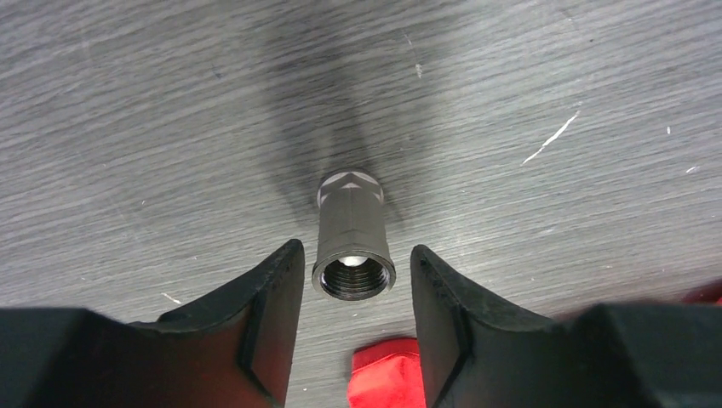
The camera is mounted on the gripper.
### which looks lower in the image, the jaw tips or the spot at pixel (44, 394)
the spot at pixel (44, 394)

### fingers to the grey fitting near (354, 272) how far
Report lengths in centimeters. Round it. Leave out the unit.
3

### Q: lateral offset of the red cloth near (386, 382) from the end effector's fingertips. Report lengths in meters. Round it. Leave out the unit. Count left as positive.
-0.02

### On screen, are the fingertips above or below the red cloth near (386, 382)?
above

